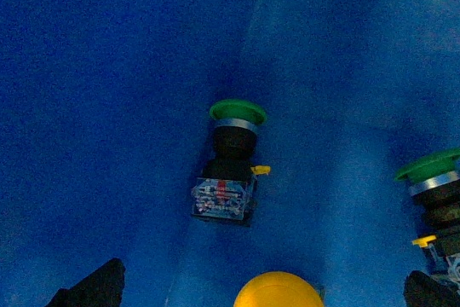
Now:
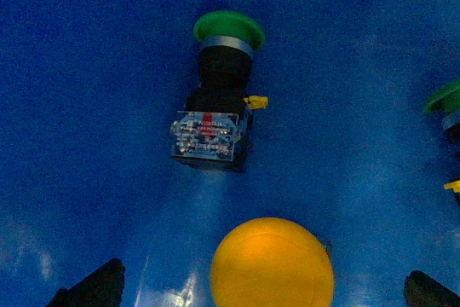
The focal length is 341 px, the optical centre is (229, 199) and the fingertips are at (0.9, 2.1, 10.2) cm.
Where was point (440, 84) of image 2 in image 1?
[407, 159]
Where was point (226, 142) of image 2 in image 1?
[237, 204]
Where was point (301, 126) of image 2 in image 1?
[297, 190]
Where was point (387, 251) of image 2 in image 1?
[370, 294]
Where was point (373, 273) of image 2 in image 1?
out of view
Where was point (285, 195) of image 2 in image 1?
[285, 248]
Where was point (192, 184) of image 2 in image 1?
[208, 239]
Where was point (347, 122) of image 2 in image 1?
[334, 186]
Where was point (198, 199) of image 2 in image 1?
[212, 252]
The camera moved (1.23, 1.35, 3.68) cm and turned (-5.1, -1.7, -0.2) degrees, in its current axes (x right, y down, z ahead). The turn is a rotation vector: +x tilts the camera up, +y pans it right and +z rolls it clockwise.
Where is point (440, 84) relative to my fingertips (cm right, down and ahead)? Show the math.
In image 1: (407, 159)
Lens distortion: small
Corrected for the turn = (407, 159) rotated by (5.1, 1.7, 0.2) degrees = (423, 128)
Disparity in y = 128 - 84 = 44 px
Pixels from centre = 128 - 199 = -71 px
Depth = (focal length · move down - pixels from centre · move ahead) / disparity = (341 · 1.35 - (-71) · 3.68) / 44 = (460.35 - (-261.28)) / 44 = 721.63 / 44 = 16.4 cm
Right of the camera ≈ 10.3 cm
Down from the camera ≈ -5.6 cm
Offset = (right, down, depth) - fingertips = (10.3, -5.6, 16.4) - (0.9, 2.1, 10.2) = (9.4, -7.7, 6.2) cm
Would closing now pinch that exact spot? no
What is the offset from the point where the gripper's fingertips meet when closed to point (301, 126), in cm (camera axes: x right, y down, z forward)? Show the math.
In image 1: (297, 190)
Lens distortion: small
Corrected for the turn = (297, 190) rotated by (5.1, 1.7, 0.2) degrees = (308, 160)
Disparity in y = 160 - 126 = 34 px
Pixels from centre = 160 - 199 = -39 px
Depth = (focal length · move down - pixels from centre · move ahead) / disparity = (341 · 1.35 - (-39) · 3.68) / 34 = (460.35 - (-143.52)) / 34 = 603.87 / 34 = 17.8 cm
Right of the camera = (x - centre x) · depth / focal length = (301 - 229) · 17.8 / 341 = 3.8 cm
Down from the camera = (y - centre y) · depth / focal length = (126 - 199) · 17.8 / 341 = -3.8 cm
Offset = (right, down, depth) - fingertips = (3.8, -3.8, 17.8) - (0.9, 2.1, 10.2) = (2.9, -5.9, 7.6) cm
Would closing now pinch that exact spot? no
